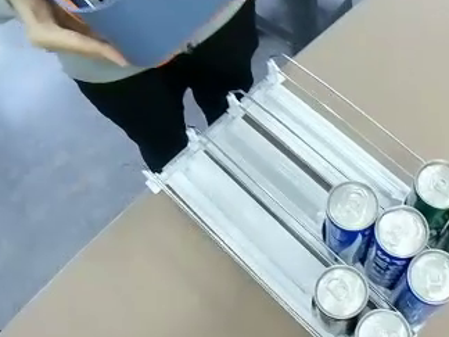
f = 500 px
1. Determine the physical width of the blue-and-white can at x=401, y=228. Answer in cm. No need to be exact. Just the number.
4
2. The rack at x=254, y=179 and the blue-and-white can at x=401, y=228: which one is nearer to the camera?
blue-and-white can
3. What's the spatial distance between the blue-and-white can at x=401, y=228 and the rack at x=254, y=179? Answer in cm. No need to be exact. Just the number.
24
